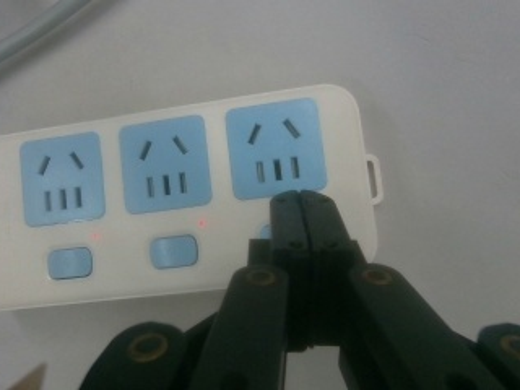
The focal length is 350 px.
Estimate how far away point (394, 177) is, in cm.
15.3
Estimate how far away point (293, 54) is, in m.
0.161
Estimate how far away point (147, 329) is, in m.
0.060
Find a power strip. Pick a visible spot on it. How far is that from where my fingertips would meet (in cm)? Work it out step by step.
Where the fingertips would meet: pixel (295, 215), depth ≈ 11.2 cm
Power strip: pixel (111, 207), depth ≈ 13.4 cm
Forward = object depth − fingertip depth = 13.4 − 11.2 = 2.2 cm
Right of the fingertips ≈ -6.8 cm
Down from the fingertips ≈ -0.2 cm
Distance = √(forward² + right² + down²) = √(2.2² + (-6.8)² + (-0.2)²) = 7.1 cm
